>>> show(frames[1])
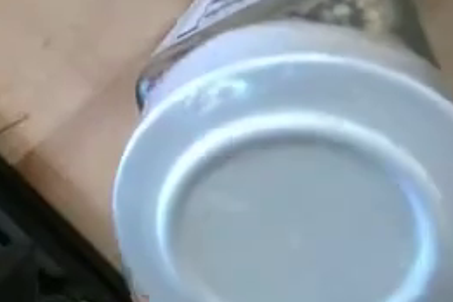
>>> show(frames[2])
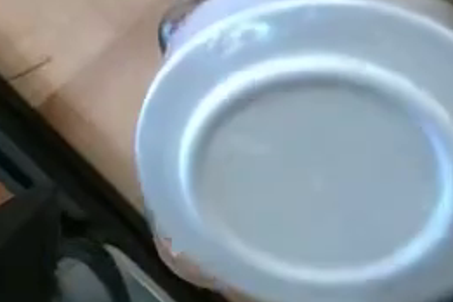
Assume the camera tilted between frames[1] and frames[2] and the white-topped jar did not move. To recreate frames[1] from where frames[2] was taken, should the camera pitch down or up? up
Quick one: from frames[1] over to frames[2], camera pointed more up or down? down
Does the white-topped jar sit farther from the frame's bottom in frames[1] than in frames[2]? no
